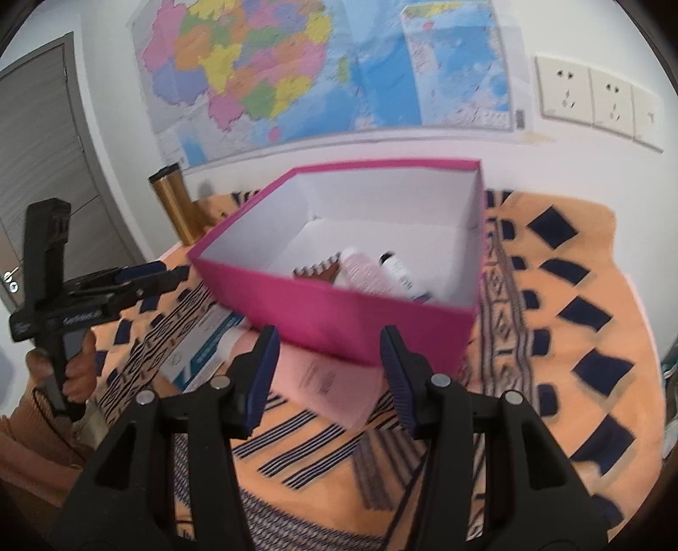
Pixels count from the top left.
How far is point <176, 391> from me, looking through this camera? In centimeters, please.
23.9 cm.
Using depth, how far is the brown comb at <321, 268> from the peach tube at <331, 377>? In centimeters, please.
16.3 cm.
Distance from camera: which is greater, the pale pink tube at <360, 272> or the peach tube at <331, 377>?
The pale pink tube.
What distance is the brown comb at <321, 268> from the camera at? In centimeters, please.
34.1 cm.
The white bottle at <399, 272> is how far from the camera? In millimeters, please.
262 mm.
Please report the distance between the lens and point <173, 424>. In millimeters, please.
61 mm.
